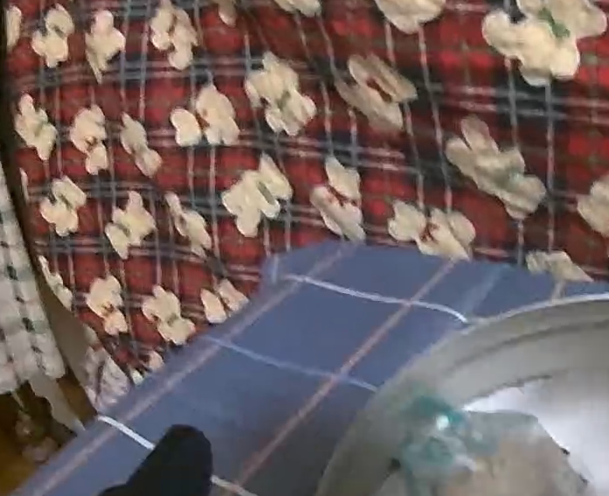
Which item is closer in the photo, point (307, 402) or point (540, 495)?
point (540, 495)

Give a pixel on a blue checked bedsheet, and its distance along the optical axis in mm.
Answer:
[266,356], 327 mm

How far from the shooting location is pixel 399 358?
30.6 centimetres

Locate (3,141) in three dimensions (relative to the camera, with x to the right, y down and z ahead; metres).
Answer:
(-0.423, -0.147, 0.645)

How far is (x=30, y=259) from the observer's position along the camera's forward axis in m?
0.693

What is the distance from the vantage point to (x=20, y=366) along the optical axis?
0.713m

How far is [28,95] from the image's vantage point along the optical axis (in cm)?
61.2

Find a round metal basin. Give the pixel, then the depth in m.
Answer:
(345,452), 0.161 m

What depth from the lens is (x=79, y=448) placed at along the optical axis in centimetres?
26.5

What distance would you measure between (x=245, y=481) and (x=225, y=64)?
38.1 centimetres

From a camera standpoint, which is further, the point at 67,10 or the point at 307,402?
the point at 67,10

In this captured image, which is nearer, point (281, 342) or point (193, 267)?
point (281, 342)

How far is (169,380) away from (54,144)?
1.453ft

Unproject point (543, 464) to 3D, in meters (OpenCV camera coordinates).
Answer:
(0.084, 0.079, 0.168)

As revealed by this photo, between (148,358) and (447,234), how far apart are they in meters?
0.451

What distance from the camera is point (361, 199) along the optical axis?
1.521ft

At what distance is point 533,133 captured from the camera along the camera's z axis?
1.071 ft

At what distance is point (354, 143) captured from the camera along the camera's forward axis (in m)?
0.439

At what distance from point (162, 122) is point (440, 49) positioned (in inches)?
12.65
